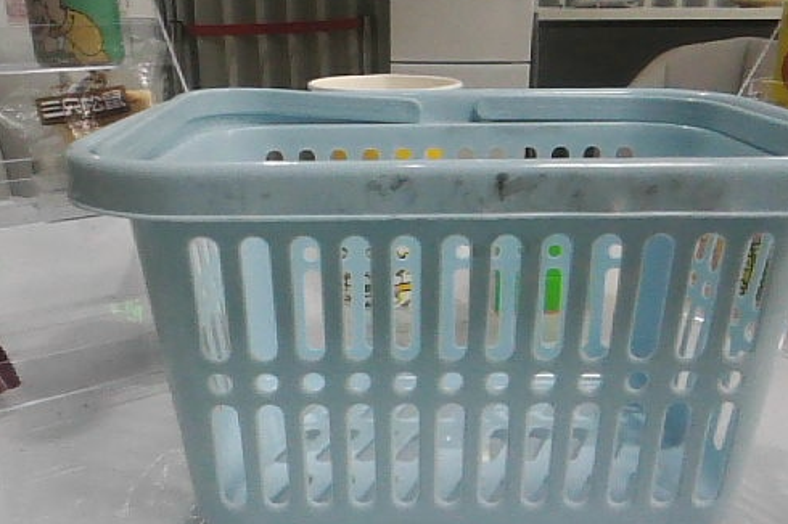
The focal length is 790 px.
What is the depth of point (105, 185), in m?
0.28
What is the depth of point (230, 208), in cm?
27.1
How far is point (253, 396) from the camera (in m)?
0.33
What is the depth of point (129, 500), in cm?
40.6
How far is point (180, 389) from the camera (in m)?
0.33
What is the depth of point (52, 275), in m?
0.74
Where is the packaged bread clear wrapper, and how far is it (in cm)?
(39, 114), 54.9 cm
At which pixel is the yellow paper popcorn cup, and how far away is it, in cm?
(367, 81), 68.0 cm
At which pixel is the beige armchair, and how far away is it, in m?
(737, 65), 1.629 m
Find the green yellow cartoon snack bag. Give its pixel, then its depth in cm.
(74, 21), 58.6 cm
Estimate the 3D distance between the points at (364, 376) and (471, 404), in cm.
4.6
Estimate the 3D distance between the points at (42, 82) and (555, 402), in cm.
165.6
